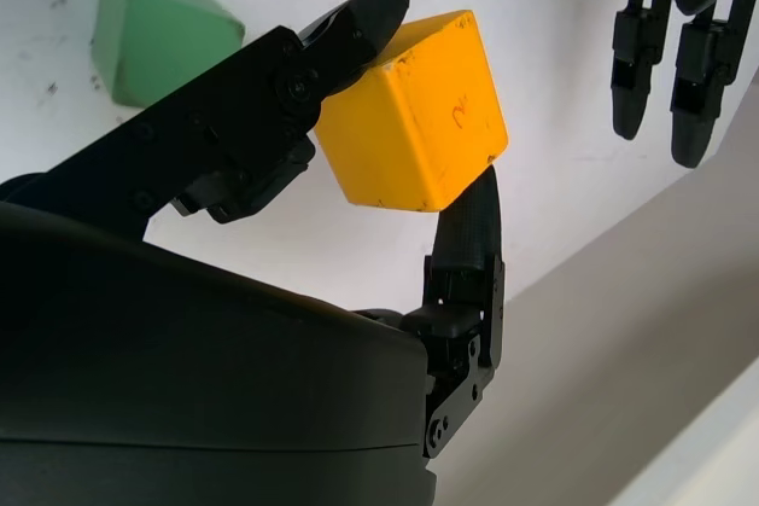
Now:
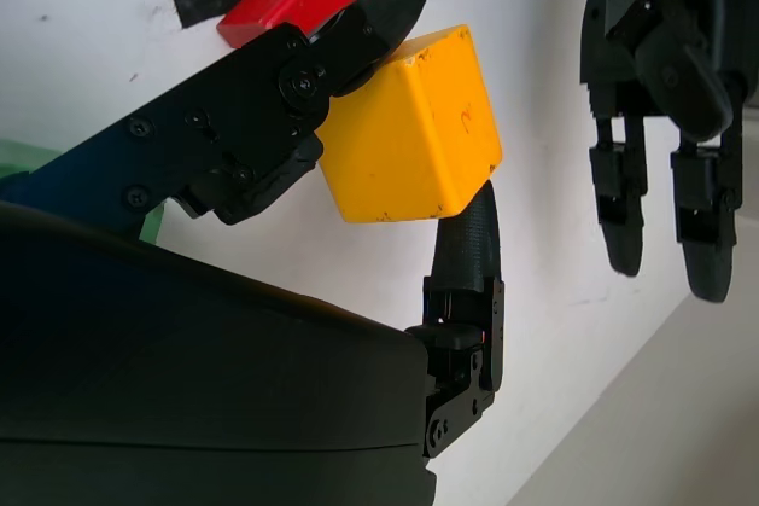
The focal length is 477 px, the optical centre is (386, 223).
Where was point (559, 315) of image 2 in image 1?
[562, 167]
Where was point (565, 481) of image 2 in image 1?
[540, 307]
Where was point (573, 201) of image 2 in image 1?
[597, 60]
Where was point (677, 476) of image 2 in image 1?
[638, 318]
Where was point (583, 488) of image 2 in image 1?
[555, 316]
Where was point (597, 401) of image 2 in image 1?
[584, 248]
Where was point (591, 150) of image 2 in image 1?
[618, 14]
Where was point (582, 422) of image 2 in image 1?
[565, 263]
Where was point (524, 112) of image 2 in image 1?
out of view
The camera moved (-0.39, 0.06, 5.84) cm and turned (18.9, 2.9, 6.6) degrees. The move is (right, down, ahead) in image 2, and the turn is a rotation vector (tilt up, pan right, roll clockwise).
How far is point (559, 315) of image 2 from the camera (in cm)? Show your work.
Match in image 1: (562, 167)
Lens distortion: small
With the camera's turn undone = (562, 167) rotated by (-18.9, -2.9, -6.6) degrees = (538, 307)
Disparity in x = 538 − 559 = -21 px
Pixels from centre = 538 − 386 = 152 px
Depth = (focal length × move right − pixels from centre × move ahead) ÷ disparity = (477 × (-0.39) − 152 × 5.84) ÷ (-21) = (-186.03 − 887.68) ÷ (-21) = -1073.71 ÷ (-21) = 51.1 cm
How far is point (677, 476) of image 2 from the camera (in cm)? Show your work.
Match in image 1: (638, 318)
Lens distortion: small
With the camera's turn undone = (638, 318) rotated by (-18.9, -2.9, -6.6) degrees = (655, 461)
Disparity in x = 655 − 677 = -22 px
Pixels from centre = 655 − 386 = 269 px
Depth = (focal length × move right − pixels from centre × move ahead) ÷ disparity = (477 × (-0.39) − 269 × 5.84) ÷ (-22) = (-186.03 − 1570.96) ÷ (-22) = -1756.99 ÷ (-22) = 79.9 cm
